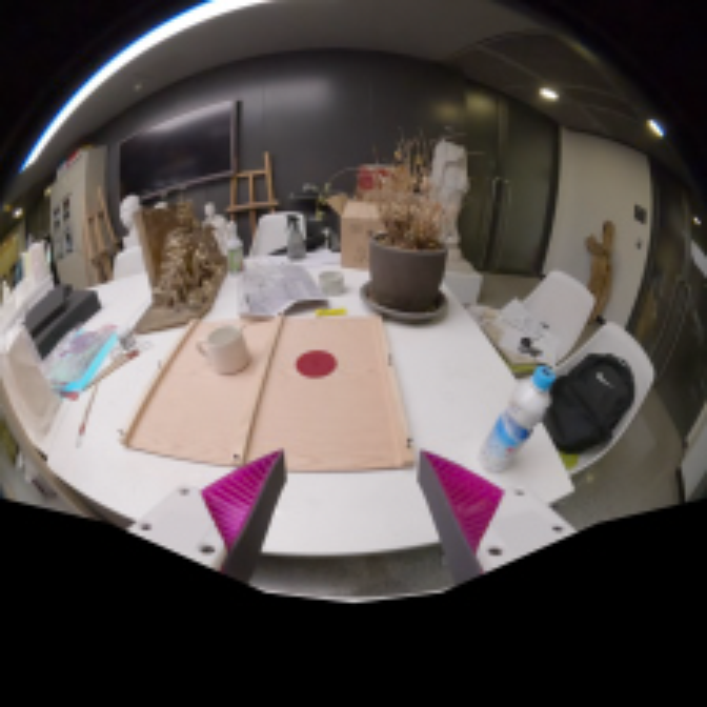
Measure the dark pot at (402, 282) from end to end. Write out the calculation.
Actual size ≈ 19.3 cm
Edges: (371, 272), (440, 283)
Size in the image = sqrt((440 - 371)^2 + (283 - 272)^2) = 70 px
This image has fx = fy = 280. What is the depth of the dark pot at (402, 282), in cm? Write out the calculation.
Distance from the camera = focal length * actual size / size in the image = 280 * 19.3 / 70 = 77.2 cm
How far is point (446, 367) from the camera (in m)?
0.616
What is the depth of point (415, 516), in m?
0.343
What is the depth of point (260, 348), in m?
0.648
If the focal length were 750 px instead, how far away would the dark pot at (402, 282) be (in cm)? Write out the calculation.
Distance from the camera = focal length * actual size / size in the image = 750 * 19.3 / 70 = 206.8 cm
